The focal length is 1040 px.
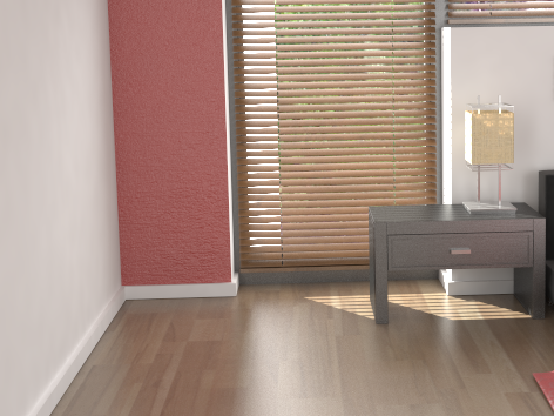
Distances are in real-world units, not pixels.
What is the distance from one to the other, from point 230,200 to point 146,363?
118 centimetres

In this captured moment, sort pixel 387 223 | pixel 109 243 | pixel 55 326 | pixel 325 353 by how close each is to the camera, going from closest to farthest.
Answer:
pixel 55 326, pixel 325 353, pixel 387 223, pixel 109 243

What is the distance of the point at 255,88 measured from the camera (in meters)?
4.83

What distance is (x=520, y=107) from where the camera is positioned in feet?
14.9

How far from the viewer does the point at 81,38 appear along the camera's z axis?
4064 millimetres

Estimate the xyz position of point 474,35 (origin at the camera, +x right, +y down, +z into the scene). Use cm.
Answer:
(87, -75, 450)

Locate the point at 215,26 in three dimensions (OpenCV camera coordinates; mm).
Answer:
(-271, -803, 4618)

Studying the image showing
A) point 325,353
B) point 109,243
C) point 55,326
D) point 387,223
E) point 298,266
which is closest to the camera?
point 55,326

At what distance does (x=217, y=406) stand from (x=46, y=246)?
30.0 inches

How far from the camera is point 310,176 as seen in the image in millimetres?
4893

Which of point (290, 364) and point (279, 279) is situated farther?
point (279, 279)

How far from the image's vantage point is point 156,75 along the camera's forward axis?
4663mm

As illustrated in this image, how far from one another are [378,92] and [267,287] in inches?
41.7

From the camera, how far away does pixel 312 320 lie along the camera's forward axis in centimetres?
437

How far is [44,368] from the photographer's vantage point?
341 cm

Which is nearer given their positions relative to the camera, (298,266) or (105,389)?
(105,389)

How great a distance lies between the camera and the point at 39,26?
3419 mm

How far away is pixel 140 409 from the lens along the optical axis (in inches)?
134

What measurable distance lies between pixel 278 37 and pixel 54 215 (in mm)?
1696

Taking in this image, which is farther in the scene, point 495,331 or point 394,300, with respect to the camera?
point 394,300

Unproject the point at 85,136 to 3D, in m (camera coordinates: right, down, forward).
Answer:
(-0.74, -0.28, 4.09)

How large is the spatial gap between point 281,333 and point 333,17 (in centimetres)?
151

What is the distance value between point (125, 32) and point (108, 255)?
0.98 m
